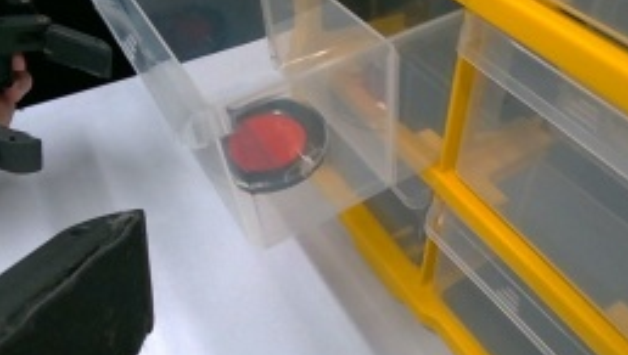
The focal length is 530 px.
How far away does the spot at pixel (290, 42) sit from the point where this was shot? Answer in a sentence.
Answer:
The depth is 26.5 centimetres.
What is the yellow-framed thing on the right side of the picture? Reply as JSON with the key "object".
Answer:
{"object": "drawer unit with clear plastic drawers"}
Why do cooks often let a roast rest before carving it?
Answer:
Resting lets the juices settle back into the meat so fewer run out when it is cut.
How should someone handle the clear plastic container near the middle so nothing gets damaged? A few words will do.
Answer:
Move it gently, without forcing it
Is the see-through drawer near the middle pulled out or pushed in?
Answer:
The drawer is pulled out.
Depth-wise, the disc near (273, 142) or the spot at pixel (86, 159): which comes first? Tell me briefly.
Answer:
The disc near (273, 142), by the look of it.
